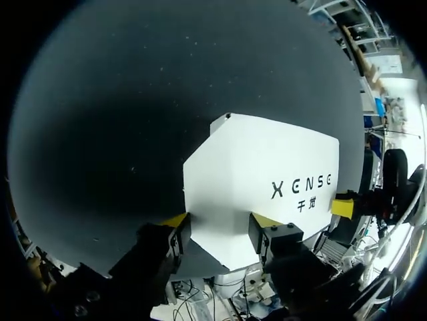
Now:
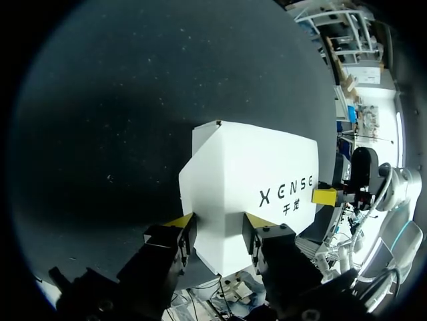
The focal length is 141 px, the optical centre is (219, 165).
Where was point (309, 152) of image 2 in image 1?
[327, 144]
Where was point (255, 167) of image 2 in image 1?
[264, 157]
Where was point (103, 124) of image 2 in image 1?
[128, 123]
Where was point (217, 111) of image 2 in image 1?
[230, 107]
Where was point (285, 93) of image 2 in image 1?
[301, 87]
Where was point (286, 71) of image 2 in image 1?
[300, 64]
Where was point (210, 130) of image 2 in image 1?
[219, 123]
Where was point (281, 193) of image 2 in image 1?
[295, 188]
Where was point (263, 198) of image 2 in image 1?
[276, 190]
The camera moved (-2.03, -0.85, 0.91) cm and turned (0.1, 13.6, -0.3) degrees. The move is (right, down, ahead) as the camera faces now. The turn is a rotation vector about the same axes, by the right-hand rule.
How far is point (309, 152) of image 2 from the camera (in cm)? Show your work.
Match in image 1: (327, 144)
Lens distortion: too large to triangulate
Depth ≈ 17.9 cm
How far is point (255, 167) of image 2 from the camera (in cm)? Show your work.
Match in image 1: (264, 157)
Lens distortion: small
Corrected for the turn = (264, 157) rotated by (-0.1, -13.6, 0.3) degrees = (229, 158)
Shift in x = 229 − 255 = -26 px
Pixels from centre = 229 − 219 = 10 px
Depth = (focal length × move right − pixels from centre × move ahead) / shift = (141 × (-2.03) − 10 × 0.91) / (-26) = (-286.23 − 9.1) / (-26) = -295.33 / (-26) = 11.4 cm
